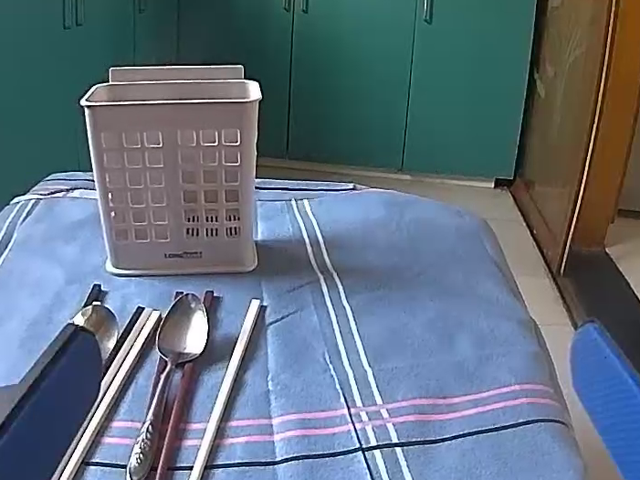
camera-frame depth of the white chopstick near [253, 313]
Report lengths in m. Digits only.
0.429
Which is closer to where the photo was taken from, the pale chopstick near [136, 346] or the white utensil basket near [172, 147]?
pale chopstick
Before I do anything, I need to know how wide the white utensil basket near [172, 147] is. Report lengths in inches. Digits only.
5.3
